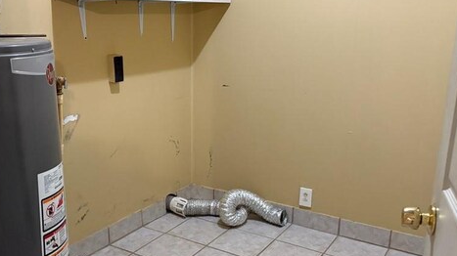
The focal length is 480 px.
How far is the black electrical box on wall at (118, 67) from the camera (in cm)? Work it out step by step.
Opposite edges: (116, 54), (117, 83)
Real size ≈ 15.5 cm
Size in pixels = √((117 − 116)² + (83 − 54)²) = 29 px
Depth = focal length × real size / size in pixels = 480 × 15.5 / 29 = 256.6 cm
